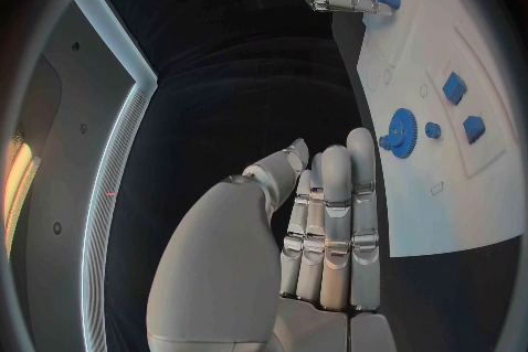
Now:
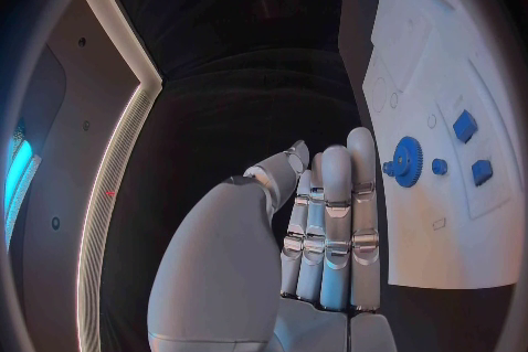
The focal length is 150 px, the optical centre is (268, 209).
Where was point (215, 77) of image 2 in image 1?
[211, 71]
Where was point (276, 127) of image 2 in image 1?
[273, 115]
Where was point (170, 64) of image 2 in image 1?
[165, 61]
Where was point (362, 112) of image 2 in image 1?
[358, 93]
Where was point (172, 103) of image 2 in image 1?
[169, 99]
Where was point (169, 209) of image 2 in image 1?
[170, 203]
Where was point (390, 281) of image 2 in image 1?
[391, 255]
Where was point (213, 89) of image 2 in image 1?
[209, 83]
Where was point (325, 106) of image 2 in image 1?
[321, 91]
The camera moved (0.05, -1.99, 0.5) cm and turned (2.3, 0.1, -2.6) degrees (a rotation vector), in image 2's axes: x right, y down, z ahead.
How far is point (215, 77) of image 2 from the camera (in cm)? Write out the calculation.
Match in image 1: (211, 71)
Lens distortion: too large to triangulate
Estimated depth ≈ 87.8 cm
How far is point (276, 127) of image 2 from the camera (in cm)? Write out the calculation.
Match in image 1: (273, 115)
Lens distortion: too large to triangulate
Estimated depth ≈ 64.6 cm
